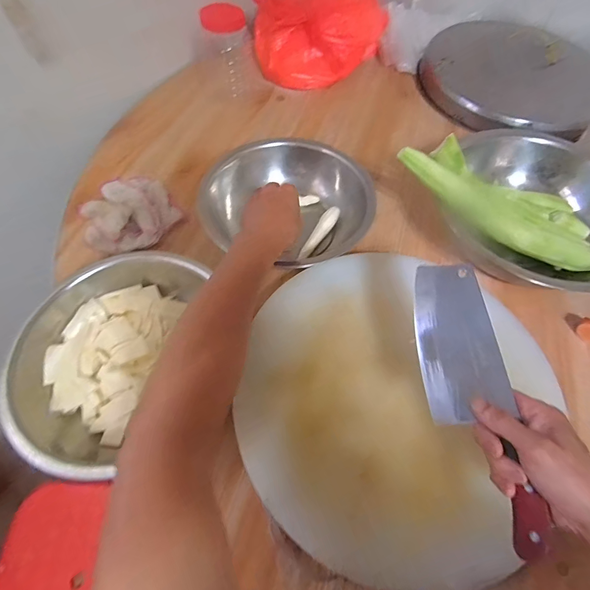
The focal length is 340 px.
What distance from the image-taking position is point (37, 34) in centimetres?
54.6

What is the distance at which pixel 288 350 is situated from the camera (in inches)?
17.97

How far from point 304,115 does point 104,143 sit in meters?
0.42

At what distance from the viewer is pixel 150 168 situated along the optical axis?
0.68m

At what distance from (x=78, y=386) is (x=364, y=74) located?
0.89 meters

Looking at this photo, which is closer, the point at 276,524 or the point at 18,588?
the point at 276,524

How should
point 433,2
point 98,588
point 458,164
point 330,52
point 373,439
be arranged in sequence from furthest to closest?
point 433,2
point 330,52
point 458,164
point 373,439
point 98,588

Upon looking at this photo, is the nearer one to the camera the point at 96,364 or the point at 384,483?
the point at 384,483

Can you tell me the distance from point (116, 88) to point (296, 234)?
552 millimetres

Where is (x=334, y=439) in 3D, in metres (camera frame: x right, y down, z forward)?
(0.049, 0.178, 0.424)

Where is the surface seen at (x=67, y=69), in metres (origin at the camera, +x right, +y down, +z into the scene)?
(-0.397, -0.392, 0.600)

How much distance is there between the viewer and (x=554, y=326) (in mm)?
531

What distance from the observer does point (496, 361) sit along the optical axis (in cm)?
35.7

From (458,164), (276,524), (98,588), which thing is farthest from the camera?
(458,164)

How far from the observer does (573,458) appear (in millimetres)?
289

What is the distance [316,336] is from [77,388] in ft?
1.04

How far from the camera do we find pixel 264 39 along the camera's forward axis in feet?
2.63

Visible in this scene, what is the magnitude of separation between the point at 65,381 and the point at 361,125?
28.57 inches

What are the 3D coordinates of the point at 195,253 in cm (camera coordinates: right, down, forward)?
(-17.0, -7.0, 59.0)

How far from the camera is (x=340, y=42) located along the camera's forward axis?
0.78 metres

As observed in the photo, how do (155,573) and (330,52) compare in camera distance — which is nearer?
(155,573)

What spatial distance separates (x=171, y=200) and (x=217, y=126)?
0.764 feet

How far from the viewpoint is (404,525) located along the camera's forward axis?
0.38m
